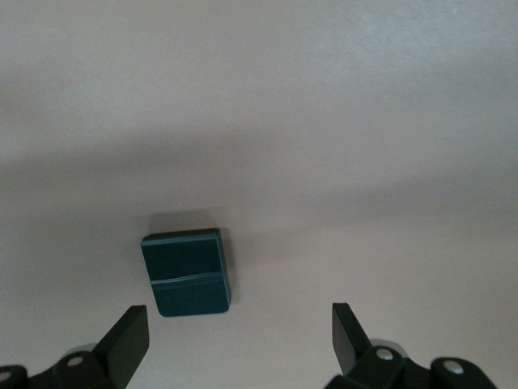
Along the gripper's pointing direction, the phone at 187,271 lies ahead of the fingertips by 0.116 meters.
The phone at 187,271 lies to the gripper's left.
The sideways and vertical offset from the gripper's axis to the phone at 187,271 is 0.054 meters left and 0.022 meters down.
